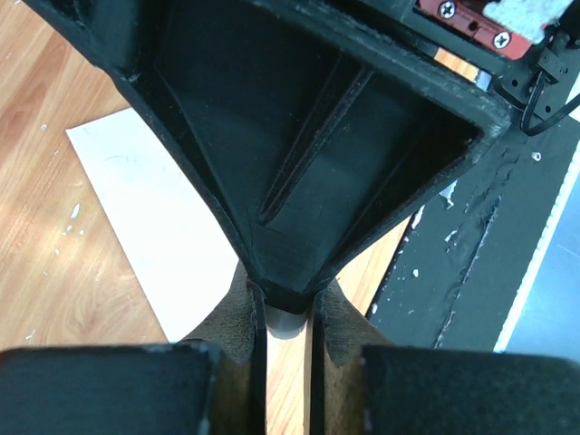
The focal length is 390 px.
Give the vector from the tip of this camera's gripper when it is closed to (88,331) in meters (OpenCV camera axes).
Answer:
(-0.127, 0.053, 0.097)

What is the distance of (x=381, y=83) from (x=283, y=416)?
0.268 m

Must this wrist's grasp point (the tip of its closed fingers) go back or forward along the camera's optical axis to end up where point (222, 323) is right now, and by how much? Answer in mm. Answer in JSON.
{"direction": "back", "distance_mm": 63}

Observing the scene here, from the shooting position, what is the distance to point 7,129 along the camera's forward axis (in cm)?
23.3

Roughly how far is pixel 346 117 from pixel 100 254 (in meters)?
0.222

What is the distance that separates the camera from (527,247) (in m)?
0.332

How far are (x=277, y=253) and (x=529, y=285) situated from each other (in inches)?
12.54

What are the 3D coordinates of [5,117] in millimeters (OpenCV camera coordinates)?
(-169, -60, 233)

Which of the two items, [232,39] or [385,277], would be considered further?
[385,277]

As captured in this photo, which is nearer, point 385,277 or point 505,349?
point 385,277

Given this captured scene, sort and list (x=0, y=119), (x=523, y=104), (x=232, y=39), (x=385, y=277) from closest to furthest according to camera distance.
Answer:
1. (x=232, y=39)
2. (x=0, y=119)
3. (x=385, y=277)
4. (x=523, y=104)

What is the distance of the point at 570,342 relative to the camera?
34.8cm

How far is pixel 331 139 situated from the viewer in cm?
7.6

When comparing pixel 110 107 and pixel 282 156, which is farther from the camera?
pixel 110 107

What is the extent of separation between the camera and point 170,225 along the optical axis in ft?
0.846

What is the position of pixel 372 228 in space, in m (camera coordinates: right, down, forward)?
(0.018, 0.002, 0.085)

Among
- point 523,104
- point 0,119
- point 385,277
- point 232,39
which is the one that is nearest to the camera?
point 232,39

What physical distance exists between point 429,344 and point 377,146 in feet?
0.898

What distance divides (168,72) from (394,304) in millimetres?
267

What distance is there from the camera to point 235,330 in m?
0.082

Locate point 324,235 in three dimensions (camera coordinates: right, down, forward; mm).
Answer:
(8, 4, 93)

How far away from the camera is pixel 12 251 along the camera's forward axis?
0.234 meters

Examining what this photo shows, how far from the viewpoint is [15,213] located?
23.5 cm

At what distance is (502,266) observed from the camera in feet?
1.066

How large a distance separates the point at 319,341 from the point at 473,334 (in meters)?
0.288

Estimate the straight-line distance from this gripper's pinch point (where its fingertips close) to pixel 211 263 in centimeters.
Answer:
12.8

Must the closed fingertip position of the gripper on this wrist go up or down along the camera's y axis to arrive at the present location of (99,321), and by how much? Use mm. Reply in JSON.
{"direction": "down", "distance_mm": 47}
